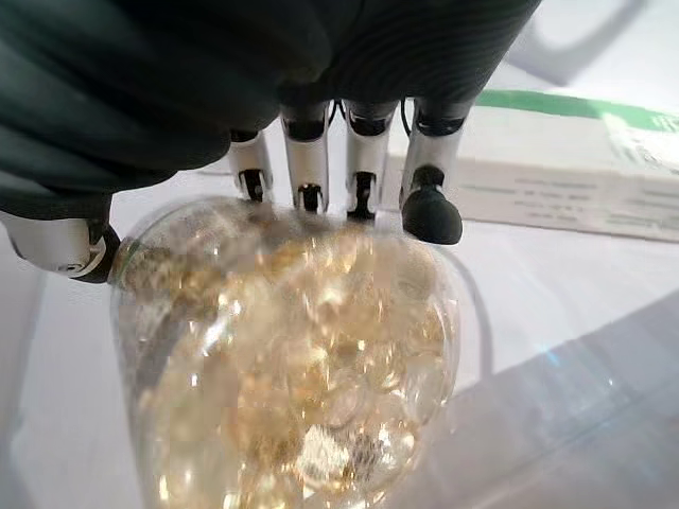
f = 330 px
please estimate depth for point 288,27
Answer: 2.1 inches.
